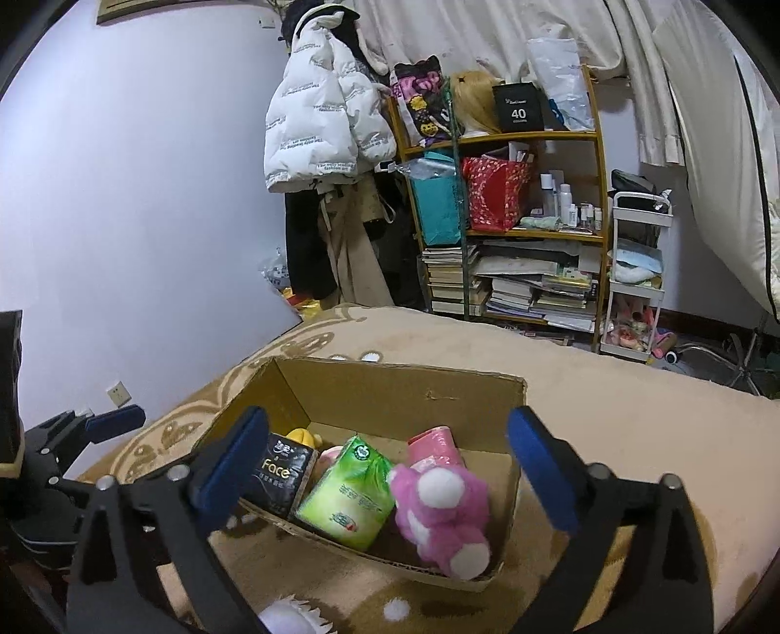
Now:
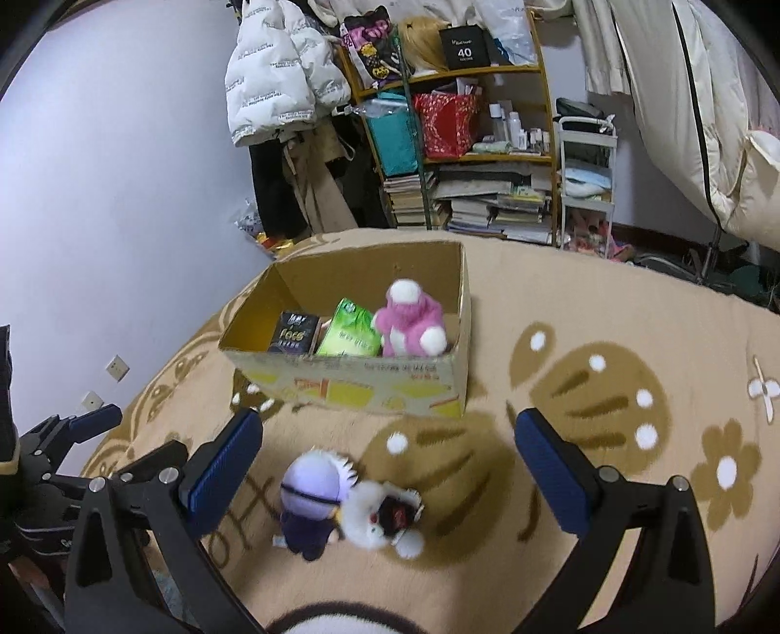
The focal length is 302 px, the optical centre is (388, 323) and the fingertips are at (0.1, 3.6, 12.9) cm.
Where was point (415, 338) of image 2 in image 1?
[444, 550]
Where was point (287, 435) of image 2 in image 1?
[267, 563]
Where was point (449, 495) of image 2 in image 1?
out of view
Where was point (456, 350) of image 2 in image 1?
[498, 569]
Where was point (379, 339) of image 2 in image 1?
[393, 501]
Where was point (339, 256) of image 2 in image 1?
[356, 368]
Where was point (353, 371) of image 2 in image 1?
[349, 555]
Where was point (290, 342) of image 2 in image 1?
[273, 479]
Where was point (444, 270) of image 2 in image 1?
[492, 409]
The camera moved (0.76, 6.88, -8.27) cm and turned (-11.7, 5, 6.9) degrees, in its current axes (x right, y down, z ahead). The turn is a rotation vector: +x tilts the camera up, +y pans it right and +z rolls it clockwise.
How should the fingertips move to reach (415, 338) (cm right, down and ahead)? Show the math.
Same point in image 1: (444, 550)
Lens distortion: too large to triangulate
Depth ≈ 21.2 cm
Right of the camera = (x - centre x) × depth / focal length = (415 - 388) × 21.2 / 302 = 1.9 cm
Down from the camera = (y - centre y) × depth / focal length = (338 - 323) × 21.2 / 302 = 1.1 cm
From the fingertips = (right, down, depth) - fingertips = (1.9, 1.1, 21.2) - (0.1, 3.6, 12.9) = (1.8, -2.5, 8.3) cm
Between the fingers? no
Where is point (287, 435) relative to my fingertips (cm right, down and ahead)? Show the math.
Same point in image 1: (267, 563)
Lens distortion: too large to triangulate
Depth ≈ 31.6 cm
Right of the camera ≈ -11.7 cm
Down from the camera ≈ 12.8 cm
From the fingertips = (right, down, depth) - fingertips = (-11.7, 12.8, 31.6) - (0.1, 3.6, 12.9) = (-11.8, 9.2, 18.7) cm
Between the fingers? no
